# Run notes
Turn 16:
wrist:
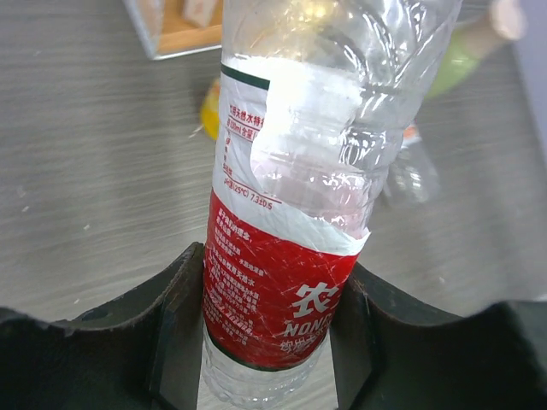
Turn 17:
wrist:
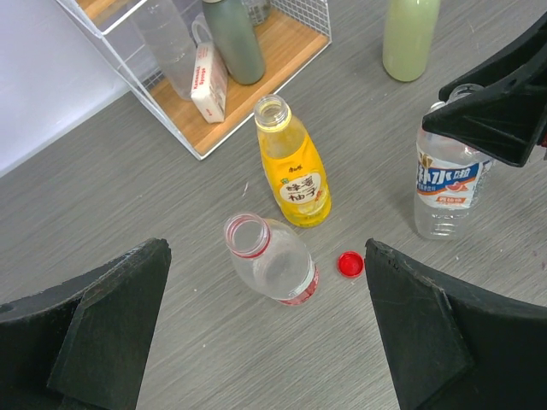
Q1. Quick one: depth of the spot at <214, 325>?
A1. 431 mm

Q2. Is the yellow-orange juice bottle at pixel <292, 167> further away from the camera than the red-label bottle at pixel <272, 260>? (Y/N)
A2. Y

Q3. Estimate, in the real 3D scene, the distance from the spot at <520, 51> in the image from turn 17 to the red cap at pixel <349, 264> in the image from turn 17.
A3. 269 mm

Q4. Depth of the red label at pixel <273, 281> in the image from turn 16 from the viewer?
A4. 89 mm

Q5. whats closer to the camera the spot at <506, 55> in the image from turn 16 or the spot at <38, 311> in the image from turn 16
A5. The spot at <38, 311> in the image from turn 16

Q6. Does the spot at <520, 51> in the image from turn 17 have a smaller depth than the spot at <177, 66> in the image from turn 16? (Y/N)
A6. Y

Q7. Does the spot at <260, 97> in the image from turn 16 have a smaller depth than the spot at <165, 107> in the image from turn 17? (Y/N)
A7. Y

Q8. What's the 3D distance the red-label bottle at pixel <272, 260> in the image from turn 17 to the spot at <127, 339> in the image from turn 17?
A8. 149 mm

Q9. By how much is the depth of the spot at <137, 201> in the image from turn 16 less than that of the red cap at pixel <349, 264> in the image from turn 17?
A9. 58 mm

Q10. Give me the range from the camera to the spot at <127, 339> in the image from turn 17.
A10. 107 mm

